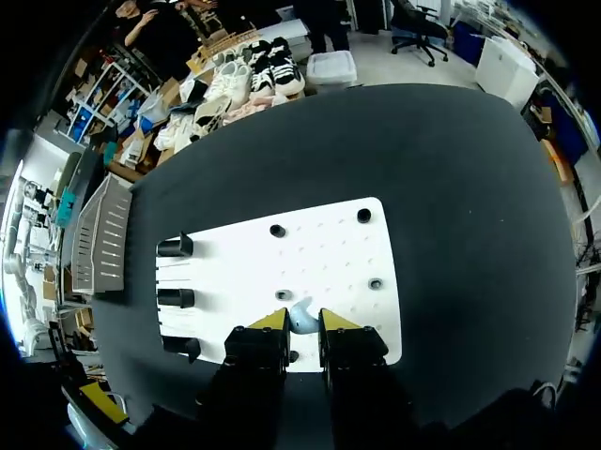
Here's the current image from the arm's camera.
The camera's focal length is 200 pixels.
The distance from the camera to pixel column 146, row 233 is 26 centimeters.
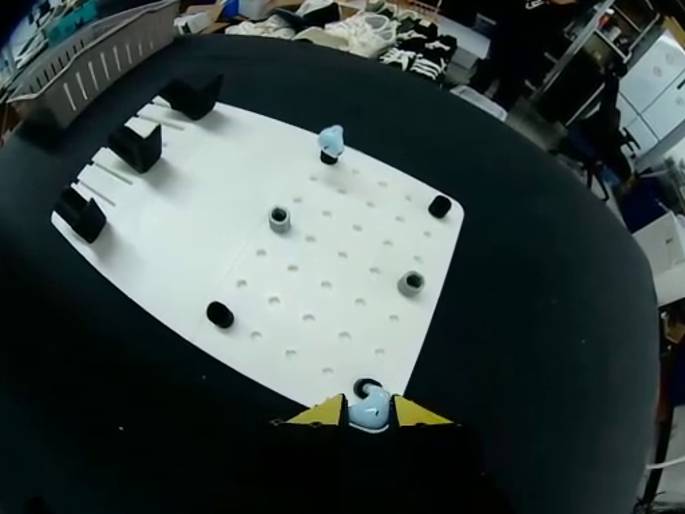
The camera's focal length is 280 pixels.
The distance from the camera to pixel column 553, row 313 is 17 centimeters.
